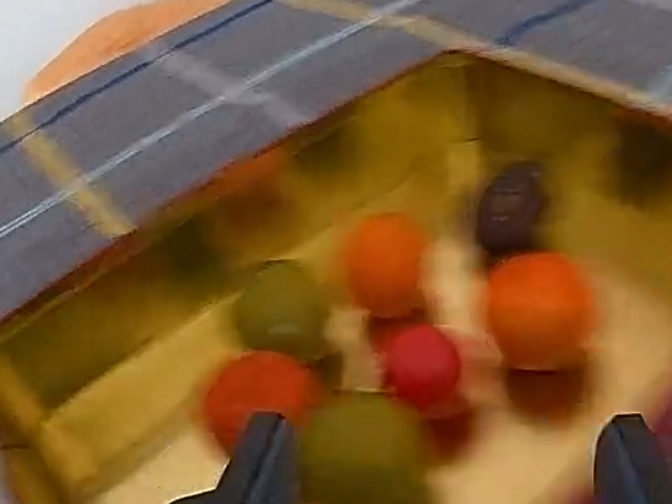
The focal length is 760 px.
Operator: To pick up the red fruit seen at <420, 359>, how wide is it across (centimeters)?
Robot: 2.3 centimeters.
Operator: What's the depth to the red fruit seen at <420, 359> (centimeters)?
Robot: 21.8 centimeters.
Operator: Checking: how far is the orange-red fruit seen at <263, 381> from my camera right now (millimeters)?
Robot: 214 millimeters.
